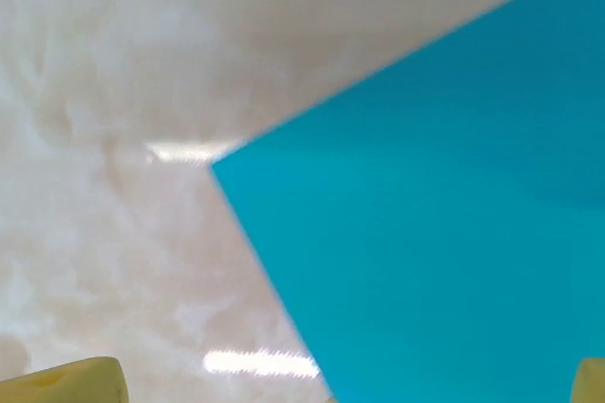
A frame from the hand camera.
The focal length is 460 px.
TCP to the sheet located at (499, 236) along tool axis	5.0 centimeters
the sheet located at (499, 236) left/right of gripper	Right
